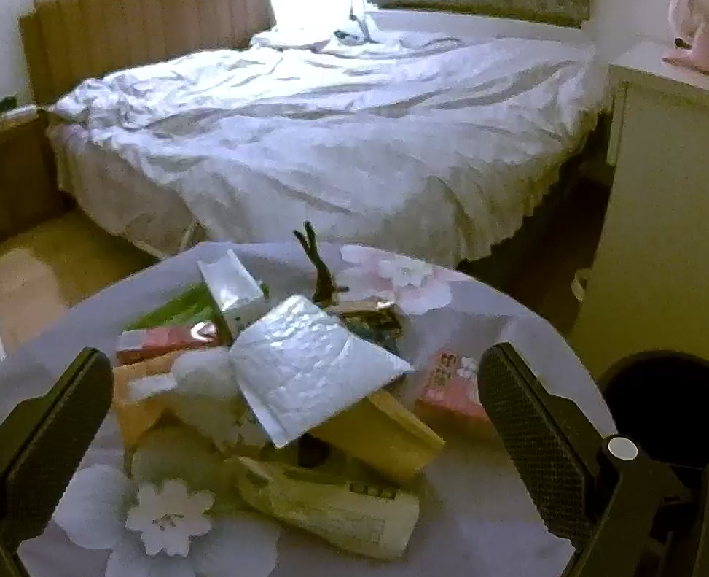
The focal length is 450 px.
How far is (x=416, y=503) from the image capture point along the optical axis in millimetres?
272

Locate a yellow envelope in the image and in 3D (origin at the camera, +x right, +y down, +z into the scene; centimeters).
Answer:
(381, 433), at (2.0, 9.6, 29.0)

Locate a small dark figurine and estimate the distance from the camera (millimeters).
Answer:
(325, 277), 446 millimeters

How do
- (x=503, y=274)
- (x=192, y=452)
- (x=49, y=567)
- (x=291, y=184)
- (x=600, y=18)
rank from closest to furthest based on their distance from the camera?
1. (x=49, y=567)
2. (x=192, y=452)
3. (x=291, y=184)
4. (x=503, y=274)
5. (x=600, y=18)

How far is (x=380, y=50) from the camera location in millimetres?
2042

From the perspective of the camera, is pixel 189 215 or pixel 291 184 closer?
pixel 291 184

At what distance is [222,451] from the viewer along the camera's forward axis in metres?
0.30

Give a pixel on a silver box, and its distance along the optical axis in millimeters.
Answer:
(232, 291), 357 millimeters

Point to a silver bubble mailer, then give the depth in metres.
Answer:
[312, 364], 0.290 metres

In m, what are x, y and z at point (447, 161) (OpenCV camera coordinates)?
(0.198, -0.258, 0.904)

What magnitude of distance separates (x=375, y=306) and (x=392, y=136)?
0.67m

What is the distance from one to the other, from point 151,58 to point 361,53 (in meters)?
1.14

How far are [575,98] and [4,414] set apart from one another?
5.235 feet

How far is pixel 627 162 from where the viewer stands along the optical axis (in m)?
0.68

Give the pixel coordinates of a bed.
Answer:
(323, 123)

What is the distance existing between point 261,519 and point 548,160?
112.1cm

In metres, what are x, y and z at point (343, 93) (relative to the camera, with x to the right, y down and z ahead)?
(-0.029, -0.755, 1.649)

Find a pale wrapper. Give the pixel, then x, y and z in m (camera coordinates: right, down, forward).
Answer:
(331, 502), at (-0.011, 0.138, 0.267)

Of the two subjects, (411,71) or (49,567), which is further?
(411,71)

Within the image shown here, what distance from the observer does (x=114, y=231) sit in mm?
1360

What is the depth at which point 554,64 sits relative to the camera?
1.39m

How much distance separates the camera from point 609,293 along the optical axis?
2.725 ft

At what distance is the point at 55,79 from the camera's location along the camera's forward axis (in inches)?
66.17
